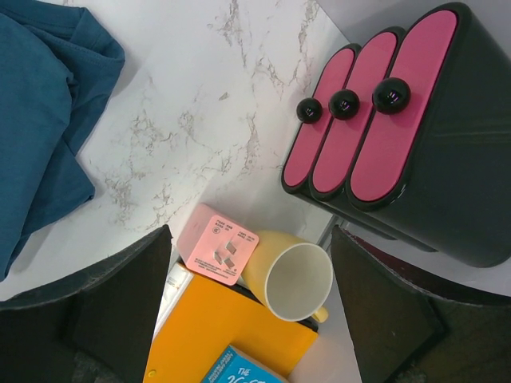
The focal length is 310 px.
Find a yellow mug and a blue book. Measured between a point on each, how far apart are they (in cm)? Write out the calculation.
Yellow mug: at (288, 273), depth ≈ 35.3 cm
Blue book: at (235, 367), depth ≈ 36.8 cm
Difference across the image ≈ 13.2 cm
Depth difference = 36.8 - 35.3 = 1.5 cm
Straight-line distance = √(difference across the image² + depth difference²) = √(13.2² + 1.5²) = 13.3 cm
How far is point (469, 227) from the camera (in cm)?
28.5
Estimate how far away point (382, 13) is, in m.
0.357
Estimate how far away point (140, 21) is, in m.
0.310
